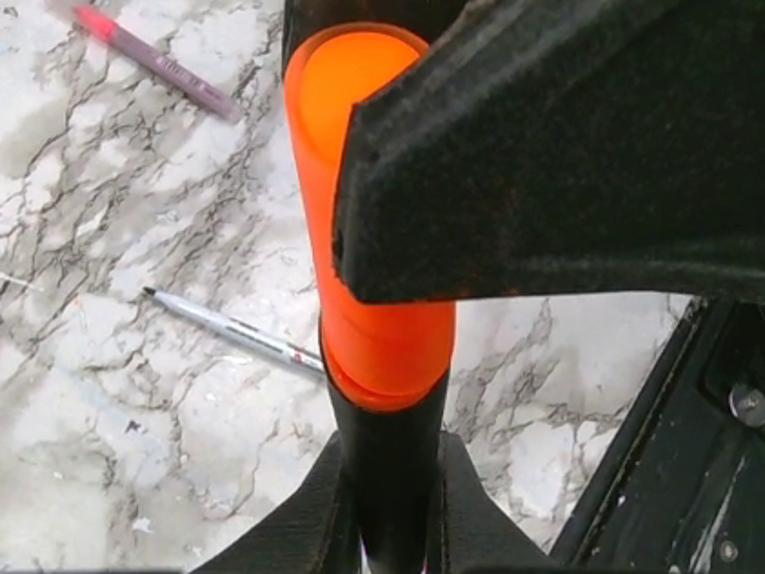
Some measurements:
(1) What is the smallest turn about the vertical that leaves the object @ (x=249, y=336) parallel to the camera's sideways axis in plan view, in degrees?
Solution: ~19 degrees.
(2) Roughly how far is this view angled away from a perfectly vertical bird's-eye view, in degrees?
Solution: ~29 degrees.
